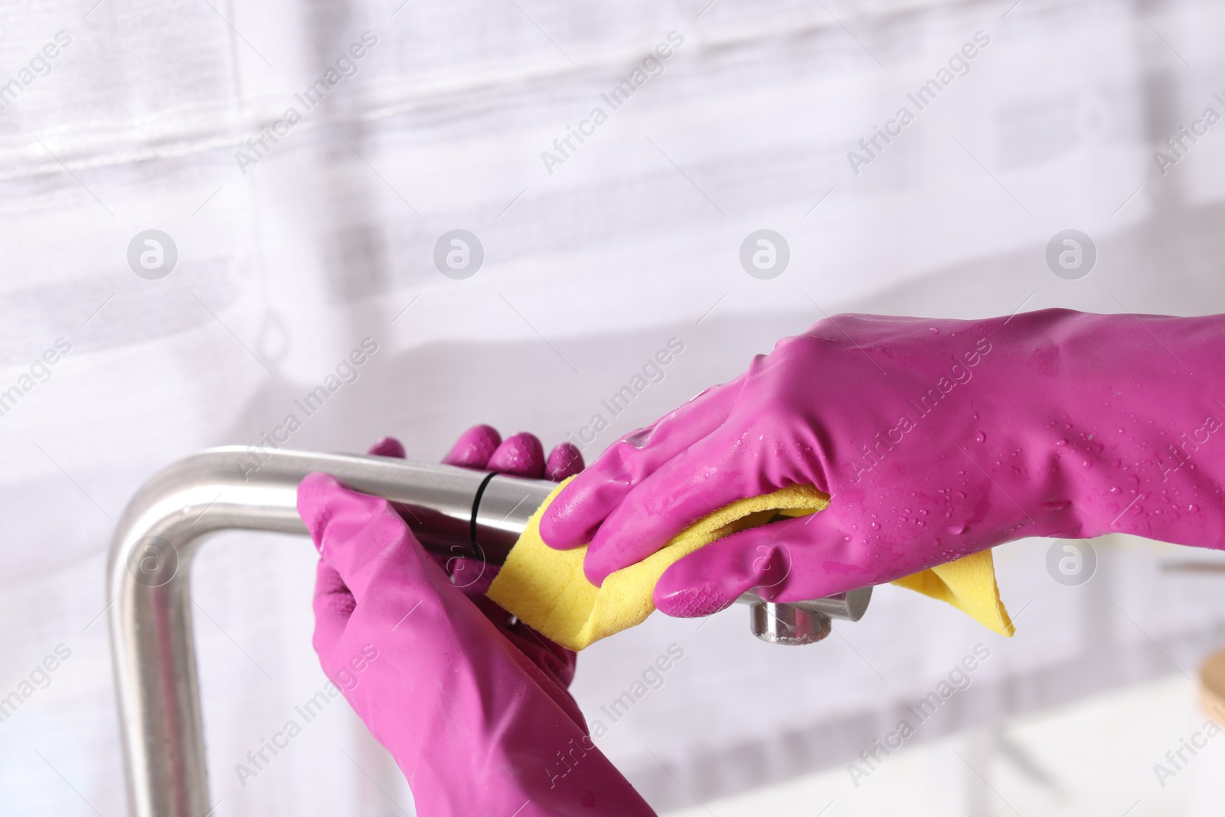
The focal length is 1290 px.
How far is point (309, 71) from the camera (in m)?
0.683
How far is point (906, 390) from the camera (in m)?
0.426
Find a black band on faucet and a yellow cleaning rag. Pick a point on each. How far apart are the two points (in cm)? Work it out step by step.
Black band on faucet: at (475, 516), depth ≈ 45.8 cm
Yellow cleaning rag: at (631, 587), depth ≈ 44.1 cm
Gap across the image ≈ 6.0 cm
Depth gap = 45.8 − 44.1 = 1.7 cm
Distance = √(gap across the image² + depth gap²) = √(6.0² + 1.7²) = 6.2 cm
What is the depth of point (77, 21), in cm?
64.2
